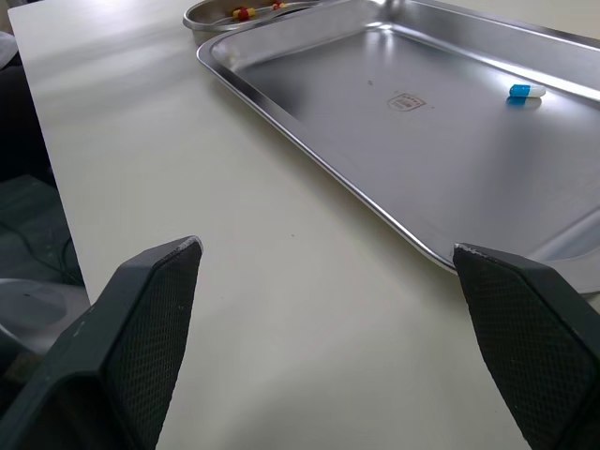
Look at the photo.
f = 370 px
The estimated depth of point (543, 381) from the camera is 6.6 cm.
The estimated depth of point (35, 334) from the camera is 29.1 cm.
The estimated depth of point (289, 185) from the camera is 19.5 cm.
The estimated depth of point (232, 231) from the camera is 17.6 cm.
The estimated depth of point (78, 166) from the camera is 23.2 cm.
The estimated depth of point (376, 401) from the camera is 11.1 cm.
